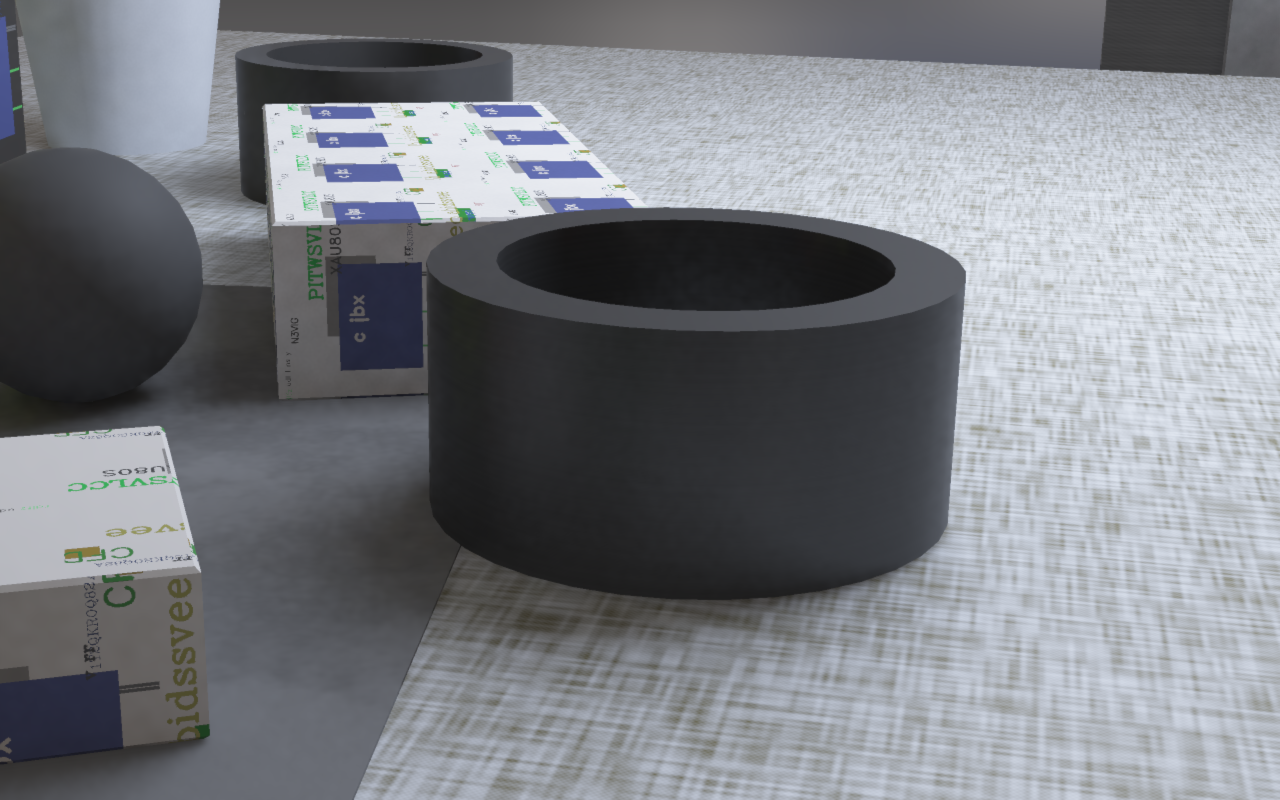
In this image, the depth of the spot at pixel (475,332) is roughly 0.32 metres.
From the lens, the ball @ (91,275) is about 0.39 metres away.
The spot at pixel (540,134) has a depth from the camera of 0.53 metres.
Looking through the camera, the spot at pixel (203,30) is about 0.73 metres away.
